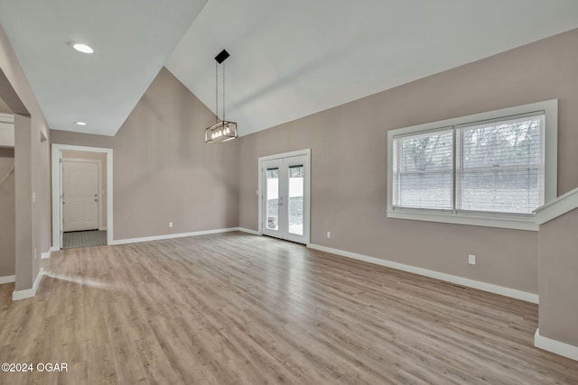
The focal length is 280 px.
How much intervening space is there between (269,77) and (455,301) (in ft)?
15.6

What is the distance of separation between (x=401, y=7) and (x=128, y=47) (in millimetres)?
3029

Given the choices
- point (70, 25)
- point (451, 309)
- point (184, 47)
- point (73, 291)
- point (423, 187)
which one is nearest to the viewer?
point (70, 25)

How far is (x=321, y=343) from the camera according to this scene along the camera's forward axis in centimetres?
227

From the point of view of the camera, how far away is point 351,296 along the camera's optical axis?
10.7ft

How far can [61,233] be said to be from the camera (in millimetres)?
5781

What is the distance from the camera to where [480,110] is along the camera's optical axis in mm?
3459

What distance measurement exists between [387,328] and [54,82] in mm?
4535

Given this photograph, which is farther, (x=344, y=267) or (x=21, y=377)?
(x=344, y=267)

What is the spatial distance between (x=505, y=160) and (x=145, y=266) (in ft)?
17.4

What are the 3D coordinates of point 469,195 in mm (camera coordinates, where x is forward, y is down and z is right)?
(3586, 35, 2327)

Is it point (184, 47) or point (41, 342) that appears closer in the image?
point (41, 342)

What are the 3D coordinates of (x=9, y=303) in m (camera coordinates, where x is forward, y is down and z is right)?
(3.08, 1.23, -3.10)

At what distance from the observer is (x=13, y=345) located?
2.24 metres

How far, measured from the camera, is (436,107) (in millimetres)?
3889

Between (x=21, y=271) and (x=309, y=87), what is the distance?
16.2ft

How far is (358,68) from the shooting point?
14.3ft

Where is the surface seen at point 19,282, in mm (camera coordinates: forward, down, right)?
(3207, 1043, -3114)

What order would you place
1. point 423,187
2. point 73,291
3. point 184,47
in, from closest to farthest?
point 73,291
point 423,187
point 184,47

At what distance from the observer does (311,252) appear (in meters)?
5.45

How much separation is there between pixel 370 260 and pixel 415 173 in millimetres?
1629

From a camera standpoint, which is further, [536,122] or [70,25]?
[536,122]

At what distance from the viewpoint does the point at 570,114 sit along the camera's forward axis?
9.40ft
